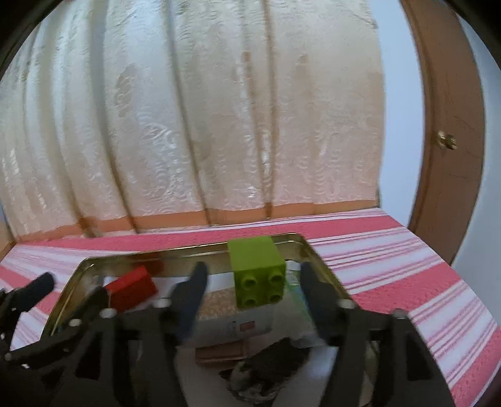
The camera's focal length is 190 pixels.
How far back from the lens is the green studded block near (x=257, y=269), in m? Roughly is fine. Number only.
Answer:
0.09
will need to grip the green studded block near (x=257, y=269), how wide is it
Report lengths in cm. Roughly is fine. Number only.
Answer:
3
